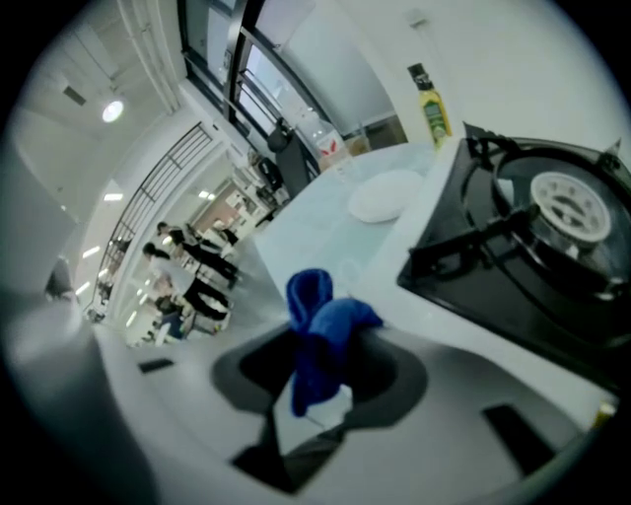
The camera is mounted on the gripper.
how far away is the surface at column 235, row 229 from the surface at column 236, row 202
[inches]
It's about 33.1in.

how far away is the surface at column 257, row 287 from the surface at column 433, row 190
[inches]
It's about 83.7in.

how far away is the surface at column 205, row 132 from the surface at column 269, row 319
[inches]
It's about 212.2in.

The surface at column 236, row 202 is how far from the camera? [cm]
Depth: 416.7cm.

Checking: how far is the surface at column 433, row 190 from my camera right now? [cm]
Around 10.9cm.

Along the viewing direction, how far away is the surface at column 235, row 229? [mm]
That's 4224mm.

